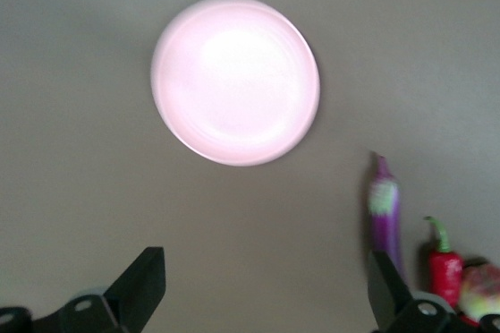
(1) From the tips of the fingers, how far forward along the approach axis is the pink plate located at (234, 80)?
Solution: 11.0 inches
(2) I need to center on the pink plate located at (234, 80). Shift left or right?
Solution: Left
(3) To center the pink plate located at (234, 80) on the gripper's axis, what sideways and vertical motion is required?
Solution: 2.3 inches left / 4.4 inches up
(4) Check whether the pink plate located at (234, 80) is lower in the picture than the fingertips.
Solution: No
